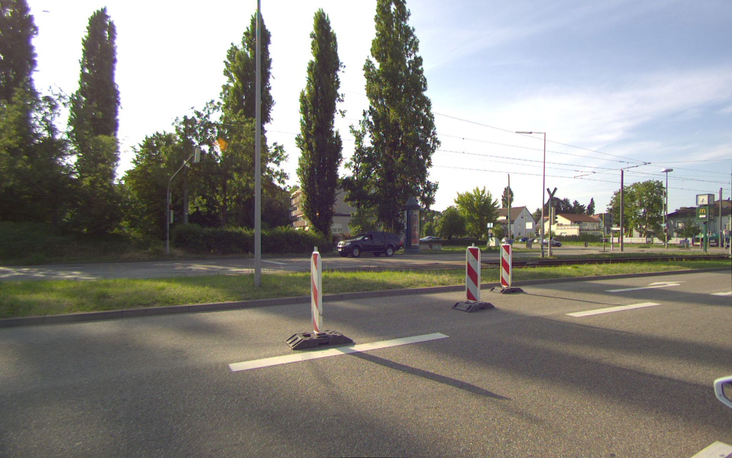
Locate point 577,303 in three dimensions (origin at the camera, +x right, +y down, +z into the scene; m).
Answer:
(4.31, 1.43, 7.76)

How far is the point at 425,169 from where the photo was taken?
4636cm

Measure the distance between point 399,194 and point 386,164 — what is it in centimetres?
593

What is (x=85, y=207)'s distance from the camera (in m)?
23.0

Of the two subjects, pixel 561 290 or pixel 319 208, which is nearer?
pixel 561 290

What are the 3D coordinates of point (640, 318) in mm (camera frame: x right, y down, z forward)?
(4727, 1438, 6526)

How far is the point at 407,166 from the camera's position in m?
40.2

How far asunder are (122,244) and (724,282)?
2874 cm

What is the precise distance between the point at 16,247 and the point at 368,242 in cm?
2088

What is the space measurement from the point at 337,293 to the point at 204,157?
64.2ft

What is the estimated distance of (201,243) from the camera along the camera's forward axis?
25.9 meters

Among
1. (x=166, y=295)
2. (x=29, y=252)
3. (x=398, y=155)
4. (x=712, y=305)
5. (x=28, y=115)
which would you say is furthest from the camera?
(x=398, y=155)

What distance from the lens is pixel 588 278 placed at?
1187 centimetres

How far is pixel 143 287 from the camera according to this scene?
26.2 ft

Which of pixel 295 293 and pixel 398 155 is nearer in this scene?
pixel 295 293

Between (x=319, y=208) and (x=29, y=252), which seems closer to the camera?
(x=29, y=252)

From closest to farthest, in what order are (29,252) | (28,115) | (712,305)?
1. (712,305)
2. (29,252)
3. (28,115)

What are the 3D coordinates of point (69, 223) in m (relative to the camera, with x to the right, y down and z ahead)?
(-17.60, -0.49, 22.07)

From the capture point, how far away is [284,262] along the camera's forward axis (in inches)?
739

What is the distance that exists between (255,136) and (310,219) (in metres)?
35.9

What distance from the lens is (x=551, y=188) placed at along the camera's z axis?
2614 centimetres

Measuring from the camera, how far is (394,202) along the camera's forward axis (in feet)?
138

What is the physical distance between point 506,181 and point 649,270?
47.7 meters
